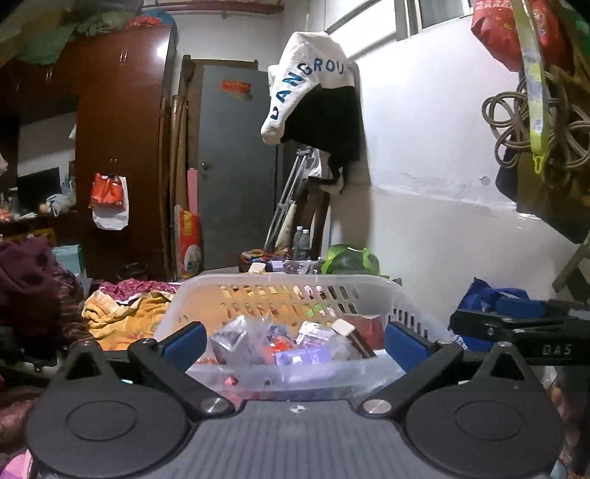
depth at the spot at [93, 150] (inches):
66.7
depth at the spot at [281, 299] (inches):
15.1
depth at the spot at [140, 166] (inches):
75.0
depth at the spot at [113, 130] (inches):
67.3
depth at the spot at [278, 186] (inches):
108.3
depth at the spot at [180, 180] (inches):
93.7
